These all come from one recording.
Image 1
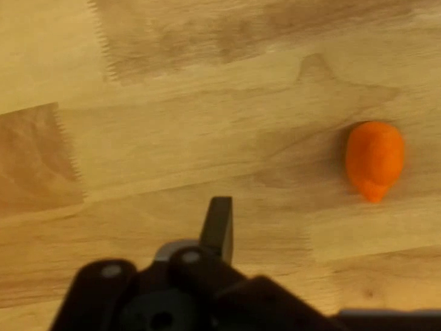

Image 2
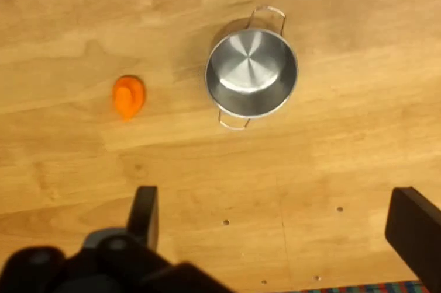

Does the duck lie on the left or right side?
left

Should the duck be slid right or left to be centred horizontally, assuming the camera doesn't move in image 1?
left

